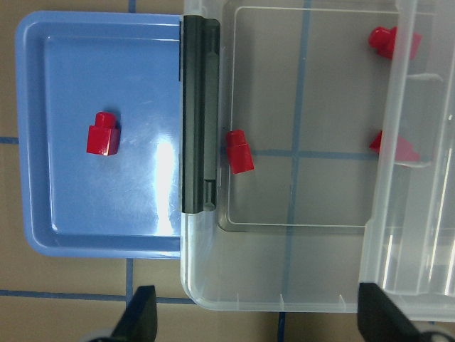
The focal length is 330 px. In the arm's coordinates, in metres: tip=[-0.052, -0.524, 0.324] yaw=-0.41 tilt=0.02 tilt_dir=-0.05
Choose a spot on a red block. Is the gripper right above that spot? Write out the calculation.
Red block: pixel (103, 139)
Spot straight below the gripper: (236, 188)
Offset right in the image ≈ -0.176 m
Offset up in the image ≈ 0.075 m
Image right, in the arm's axes = (cos(yaw), sin(yaw)) = (cos(-0.41), sin(-0.41)) = (0.917, -0.399)
Image up, in the arm's axes = (-sin(yaw), cos(yaw)) = (0.399, 0.917)
Move = offset right × image right + offset up × image up = -0.176 × (0.917, -0.399) + 0.075 × (0.399, 0.917) = (-0.131, 0.139) m
New position = tip + move = (-0.052, -0.524) + (-0.131, 0.139) = (-0.183, -0.385) m
Distance to move = √((-0.131)² + 0.139²) = 0.191 m
Lined up (within 0.02 m)? 0.191 ≥ 0.02, so no
